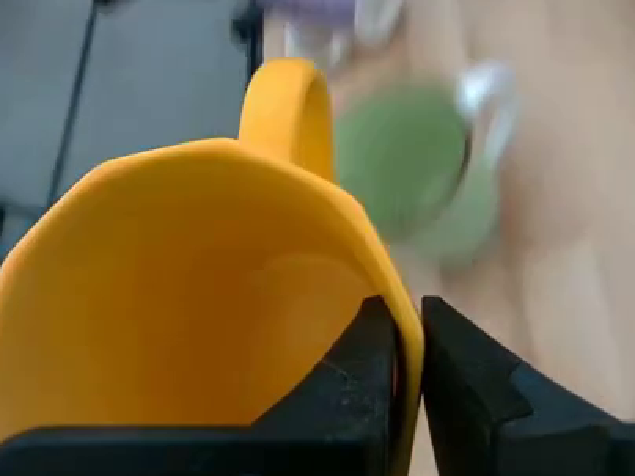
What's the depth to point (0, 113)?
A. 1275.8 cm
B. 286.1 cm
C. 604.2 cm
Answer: B
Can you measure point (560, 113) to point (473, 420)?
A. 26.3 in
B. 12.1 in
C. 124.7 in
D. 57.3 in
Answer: B
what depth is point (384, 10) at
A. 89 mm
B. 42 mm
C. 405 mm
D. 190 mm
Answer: C
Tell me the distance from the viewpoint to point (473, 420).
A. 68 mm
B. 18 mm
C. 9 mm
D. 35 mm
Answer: A
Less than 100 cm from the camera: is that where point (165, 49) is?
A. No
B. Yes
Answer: A
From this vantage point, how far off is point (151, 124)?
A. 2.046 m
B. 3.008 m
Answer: A
